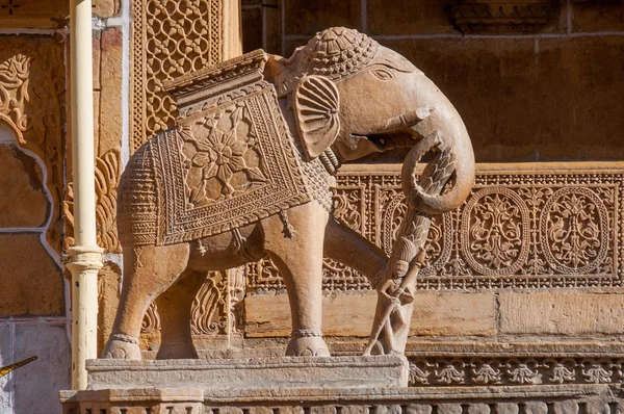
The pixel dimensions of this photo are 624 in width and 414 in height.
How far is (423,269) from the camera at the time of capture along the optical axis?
80.4 ft

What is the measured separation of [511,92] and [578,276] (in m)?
4.11

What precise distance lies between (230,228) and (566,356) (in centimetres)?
579

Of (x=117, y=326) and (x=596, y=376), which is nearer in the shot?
(x=117, y=326)

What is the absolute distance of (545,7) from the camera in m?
28.4

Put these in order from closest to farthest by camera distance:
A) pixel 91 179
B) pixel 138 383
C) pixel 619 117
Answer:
pixel 138 383, pixel 91 179, pixel 619 117

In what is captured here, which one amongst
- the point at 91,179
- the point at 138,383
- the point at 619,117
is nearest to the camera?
the point at 138,383

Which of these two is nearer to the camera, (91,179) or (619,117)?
(91,179)

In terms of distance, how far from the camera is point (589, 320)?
80.2ft

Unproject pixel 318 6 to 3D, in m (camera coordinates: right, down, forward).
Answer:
(0.05, -1.39, 28.28)

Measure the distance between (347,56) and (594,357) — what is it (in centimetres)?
540

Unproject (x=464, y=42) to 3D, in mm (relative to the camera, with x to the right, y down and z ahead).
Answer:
(1066, -1153, 28500)

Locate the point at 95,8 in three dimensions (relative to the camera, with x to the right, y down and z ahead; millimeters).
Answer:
(-1278, -1167, 24000)

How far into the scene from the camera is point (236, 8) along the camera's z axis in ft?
80.5

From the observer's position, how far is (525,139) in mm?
28391

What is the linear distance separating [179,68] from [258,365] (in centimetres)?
608

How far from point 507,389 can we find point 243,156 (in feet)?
6.02

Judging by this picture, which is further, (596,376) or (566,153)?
(566,153)

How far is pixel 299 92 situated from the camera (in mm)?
18859

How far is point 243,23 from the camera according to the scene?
27.8m

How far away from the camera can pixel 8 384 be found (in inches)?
965

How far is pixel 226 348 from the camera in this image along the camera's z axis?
23.7 m

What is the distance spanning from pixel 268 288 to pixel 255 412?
6.67 m
